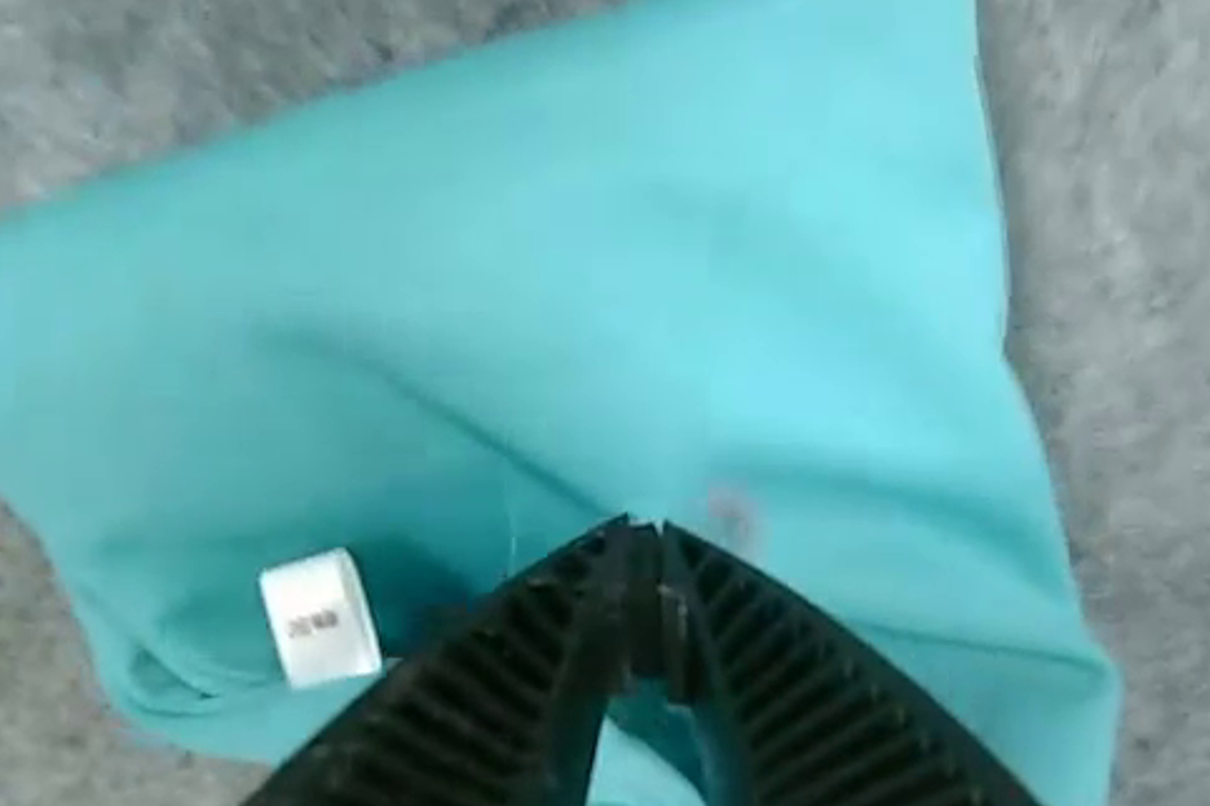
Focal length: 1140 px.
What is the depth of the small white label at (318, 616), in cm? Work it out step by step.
Physical size ≈ 1.7 cm
Endpoints: (303, 561), (337, 679)
Size in pixels = sqrt((337 - 303)^2 + (679 - 561)^2) = 123 px
Distance = focal length * physical size / size in pixels = 1140 * 1.7 / 123 = 15.8 cm
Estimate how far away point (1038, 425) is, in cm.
18.0
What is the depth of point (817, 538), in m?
0.16
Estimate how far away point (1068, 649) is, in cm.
16.4
